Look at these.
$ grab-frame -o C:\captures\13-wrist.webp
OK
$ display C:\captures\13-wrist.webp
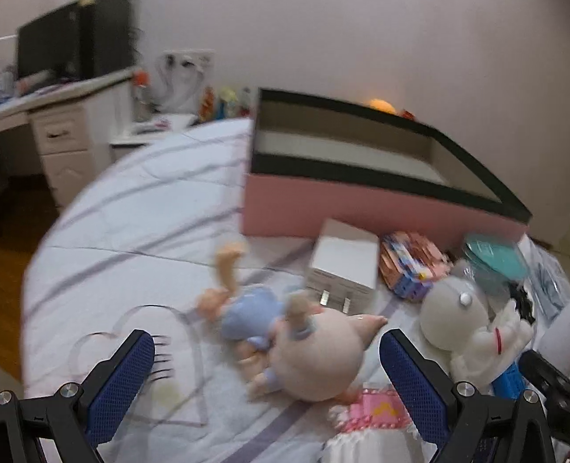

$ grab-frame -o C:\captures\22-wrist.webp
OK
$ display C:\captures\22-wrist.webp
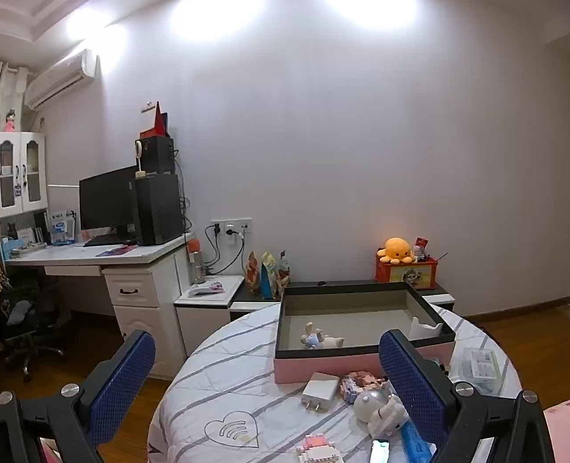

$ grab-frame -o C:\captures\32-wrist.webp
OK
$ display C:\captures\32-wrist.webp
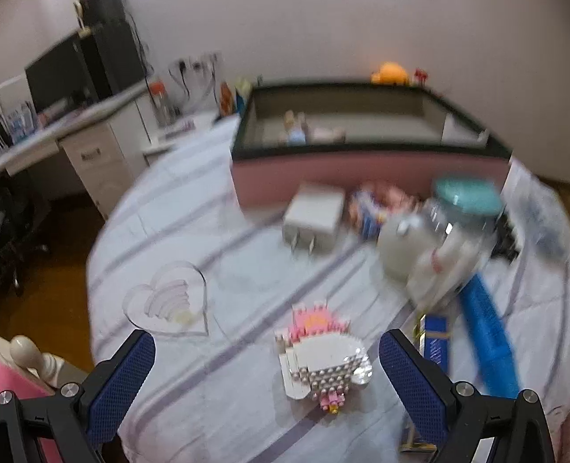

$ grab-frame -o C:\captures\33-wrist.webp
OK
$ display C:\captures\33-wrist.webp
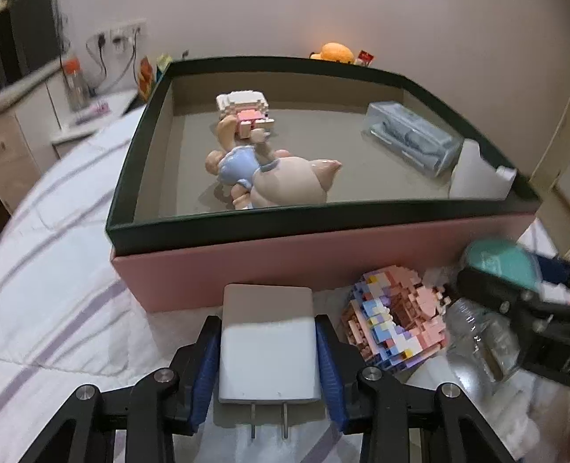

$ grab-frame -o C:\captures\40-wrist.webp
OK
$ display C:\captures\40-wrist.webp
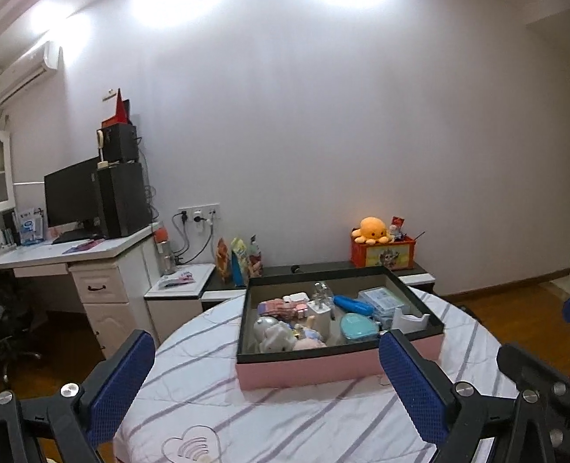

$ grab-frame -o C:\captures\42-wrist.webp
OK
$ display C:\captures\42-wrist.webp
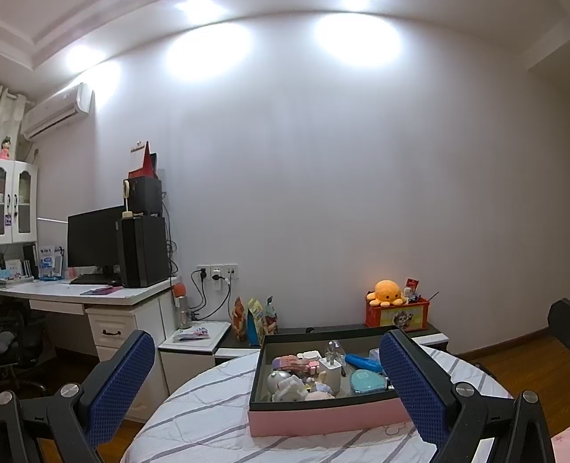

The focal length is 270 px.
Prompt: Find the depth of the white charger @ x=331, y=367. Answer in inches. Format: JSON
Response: {"value_in": 14.8}

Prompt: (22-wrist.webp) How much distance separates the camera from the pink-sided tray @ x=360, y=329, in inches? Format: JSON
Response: {"value_in": 18.8}

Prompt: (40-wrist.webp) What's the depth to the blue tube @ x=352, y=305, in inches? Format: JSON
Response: {"value_in": 17.4}

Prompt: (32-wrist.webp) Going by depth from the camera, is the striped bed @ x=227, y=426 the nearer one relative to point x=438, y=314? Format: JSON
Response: {"value": true}

